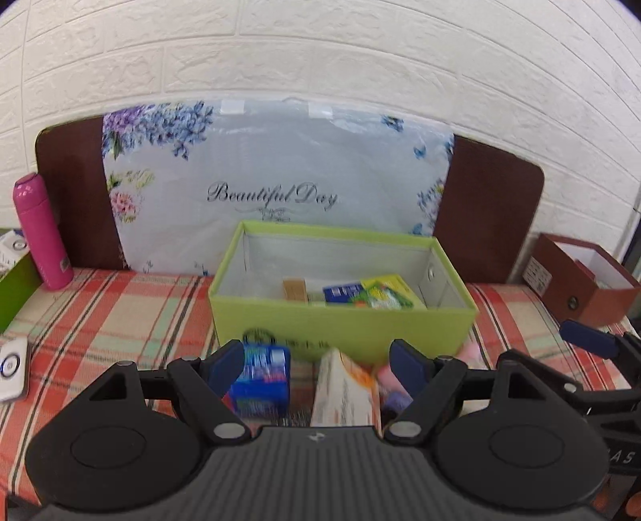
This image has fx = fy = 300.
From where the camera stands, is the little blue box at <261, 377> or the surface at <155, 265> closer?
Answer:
the little blue box at <261, 377>
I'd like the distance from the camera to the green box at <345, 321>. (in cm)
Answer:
about 27.8 centimeters
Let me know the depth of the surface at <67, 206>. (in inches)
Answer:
about 13.6 inches
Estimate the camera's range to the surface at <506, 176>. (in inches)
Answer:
about 15.0 inches
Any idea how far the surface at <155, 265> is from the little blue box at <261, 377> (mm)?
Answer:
about 292 millimeters
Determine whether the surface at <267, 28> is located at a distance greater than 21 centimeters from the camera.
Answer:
yes
